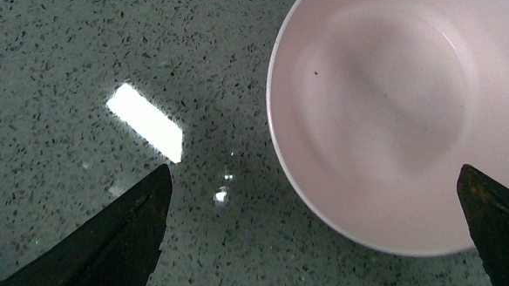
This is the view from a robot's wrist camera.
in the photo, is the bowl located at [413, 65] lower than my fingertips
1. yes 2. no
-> 2. no
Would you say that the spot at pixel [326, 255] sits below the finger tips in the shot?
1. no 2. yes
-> 2. yes
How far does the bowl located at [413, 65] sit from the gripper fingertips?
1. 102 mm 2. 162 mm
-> 1. 102 mm
